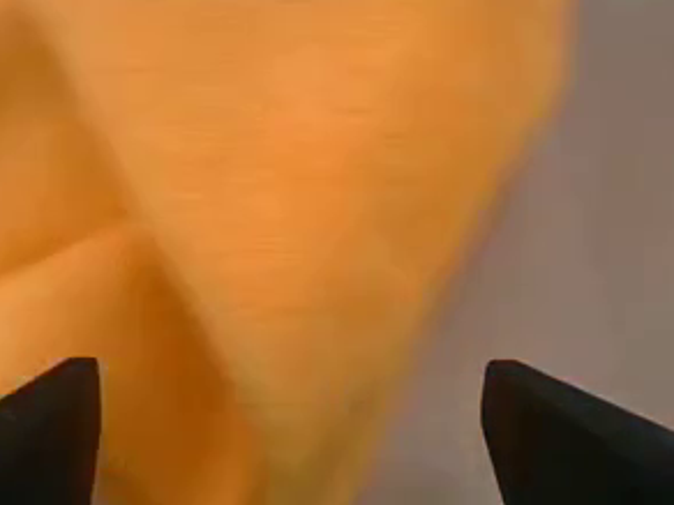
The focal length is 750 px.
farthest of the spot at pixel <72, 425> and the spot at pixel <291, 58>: the spot at pixel <291, 58>
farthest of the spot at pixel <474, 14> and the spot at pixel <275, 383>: the spot at pixel <474, 14>
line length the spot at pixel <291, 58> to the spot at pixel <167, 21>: 2 centimeters
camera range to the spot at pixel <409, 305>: 12 centimeters
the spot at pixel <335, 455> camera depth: 12 centimeters
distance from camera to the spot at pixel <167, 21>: 12 centimeters
